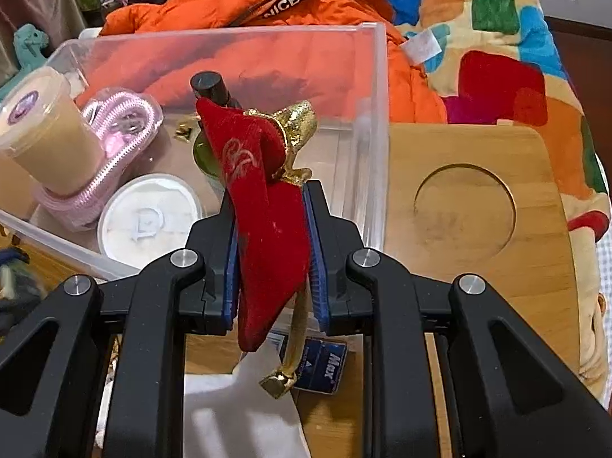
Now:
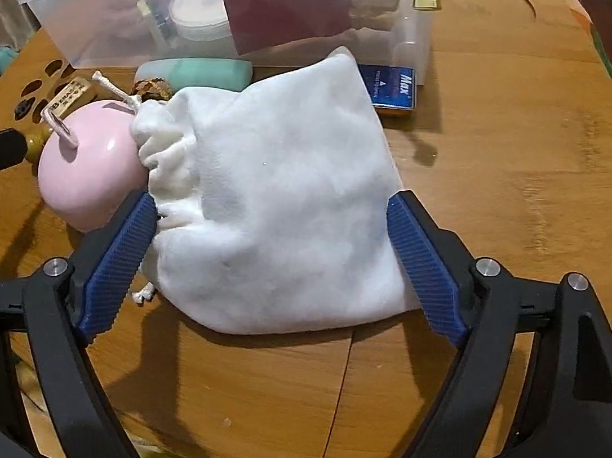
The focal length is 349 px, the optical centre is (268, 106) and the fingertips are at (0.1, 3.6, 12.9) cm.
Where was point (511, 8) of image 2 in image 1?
[488, 215]
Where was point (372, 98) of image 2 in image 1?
[295, 381]
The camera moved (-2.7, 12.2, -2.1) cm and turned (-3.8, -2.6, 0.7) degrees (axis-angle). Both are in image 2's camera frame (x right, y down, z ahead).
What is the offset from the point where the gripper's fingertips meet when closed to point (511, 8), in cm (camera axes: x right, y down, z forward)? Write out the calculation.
Same point in image 1: (488, 215)
Lens distortion: too large to triangulate
Estimated depth ≈ 19.3 cm
Right of the camera ≈ 17.0 cm
Down from the camera ≈ -6.9 cm
Offset = (right, down, depth) - fingertips = (17.0, -6.9, 19.3) - (0.1, 3.6, 12.9) = (16.9, -10.5, 6.4) cm
Would the fingertips close on that exact spot? no
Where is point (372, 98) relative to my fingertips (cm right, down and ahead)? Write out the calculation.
Same point in image 1: (295, 381)
Lens distortion: too large to triangulate
Estimated depth ≈ 15.2 cm
Right of the camera ≈ 4.7 cm
Down from the camera ≈ -0.4 cm
Offset = (right, down, depth) - fingertips = (4.7, -0.4, 15.2) - (0.1, 3.6, 12.9) = (4.6, -4.0, 2.3) cm
Would the fingertips close on that exact spot? no
